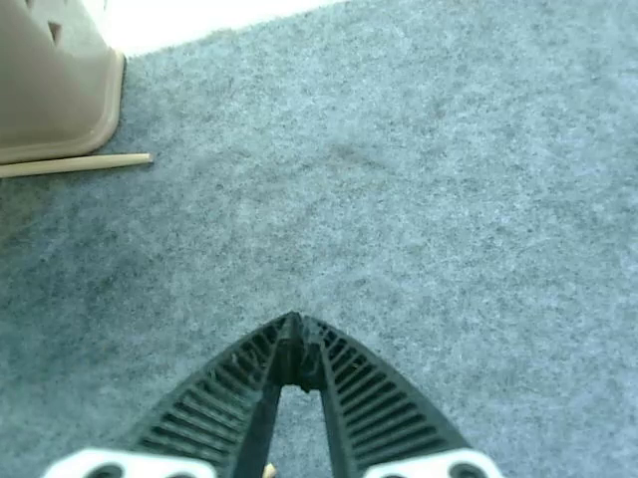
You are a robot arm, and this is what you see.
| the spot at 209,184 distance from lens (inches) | 7.7 |
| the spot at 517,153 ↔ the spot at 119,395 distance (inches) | 7.3 |
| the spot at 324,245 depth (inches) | 7.1 |
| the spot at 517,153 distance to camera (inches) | 7.7 |
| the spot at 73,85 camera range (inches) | 7.3 |
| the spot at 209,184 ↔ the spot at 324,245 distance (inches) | 2.3 |
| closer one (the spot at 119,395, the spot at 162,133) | spot at 119,395 |
